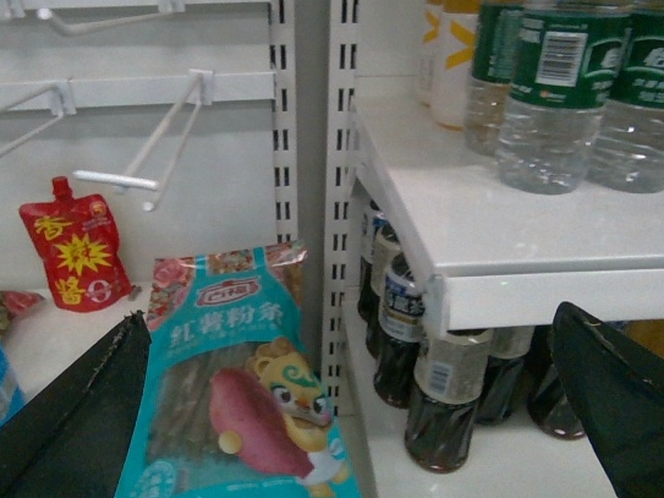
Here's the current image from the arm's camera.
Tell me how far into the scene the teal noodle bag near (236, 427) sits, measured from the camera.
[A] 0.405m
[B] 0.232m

A

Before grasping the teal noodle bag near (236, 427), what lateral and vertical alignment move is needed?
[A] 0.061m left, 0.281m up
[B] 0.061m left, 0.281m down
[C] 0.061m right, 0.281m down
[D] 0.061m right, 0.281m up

B

